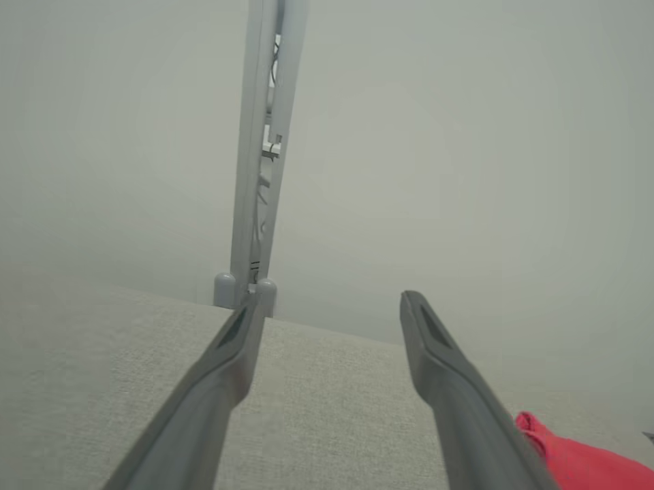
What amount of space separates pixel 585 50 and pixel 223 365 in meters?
0.584

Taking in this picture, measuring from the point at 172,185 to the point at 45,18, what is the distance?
280 millimetres

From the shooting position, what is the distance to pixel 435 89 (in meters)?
0.483

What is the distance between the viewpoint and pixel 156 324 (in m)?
0.287

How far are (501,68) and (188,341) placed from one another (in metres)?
0.506

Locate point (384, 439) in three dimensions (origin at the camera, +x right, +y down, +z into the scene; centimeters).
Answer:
(4.0, 13.6, 22.5)

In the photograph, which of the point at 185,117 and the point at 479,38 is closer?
the point at 479,38

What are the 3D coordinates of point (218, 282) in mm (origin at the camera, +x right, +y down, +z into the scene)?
(-204, 72, 629)

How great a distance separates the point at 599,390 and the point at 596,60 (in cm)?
59.7

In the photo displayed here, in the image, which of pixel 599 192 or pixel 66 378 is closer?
pixel 66 378

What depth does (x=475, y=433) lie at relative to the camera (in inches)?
2.37

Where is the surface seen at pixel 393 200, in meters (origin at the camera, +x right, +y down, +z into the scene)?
(0.106, -0.071, 0.548)

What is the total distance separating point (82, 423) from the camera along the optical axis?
188 mm

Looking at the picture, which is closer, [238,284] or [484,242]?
[484,242]

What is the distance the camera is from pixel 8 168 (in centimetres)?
58.1

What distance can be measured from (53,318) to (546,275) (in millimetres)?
663

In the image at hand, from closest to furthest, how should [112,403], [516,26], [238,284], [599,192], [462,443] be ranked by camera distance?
[462,443]
[112,403]
[516,26]
[599,192]
[238,284]

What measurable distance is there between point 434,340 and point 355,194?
48.3 centimetres

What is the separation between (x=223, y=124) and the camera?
1.724 feet

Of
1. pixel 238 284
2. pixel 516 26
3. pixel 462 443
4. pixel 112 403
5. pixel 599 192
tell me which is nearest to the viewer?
pixel 462 443

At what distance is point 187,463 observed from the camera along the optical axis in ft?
0.181

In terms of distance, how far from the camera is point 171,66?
0.499m

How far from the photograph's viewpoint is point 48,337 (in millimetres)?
245
